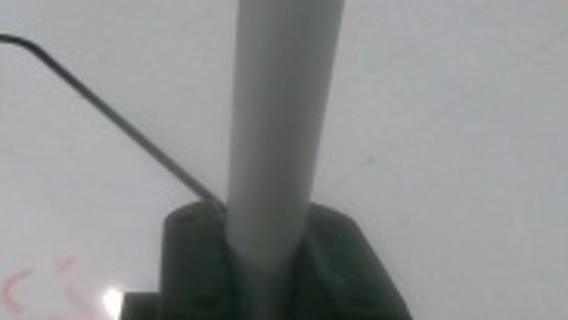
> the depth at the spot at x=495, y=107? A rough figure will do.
Depth: 24 cm.
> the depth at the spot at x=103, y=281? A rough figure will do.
Depth: 16 cm.
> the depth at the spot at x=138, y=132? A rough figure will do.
Depth: 20 cm.
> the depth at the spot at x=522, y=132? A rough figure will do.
Depth: 23 cm.
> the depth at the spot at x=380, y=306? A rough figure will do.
Depth: 8 cm.
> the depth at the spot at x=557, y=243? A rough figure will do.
Depth: 20 cm.
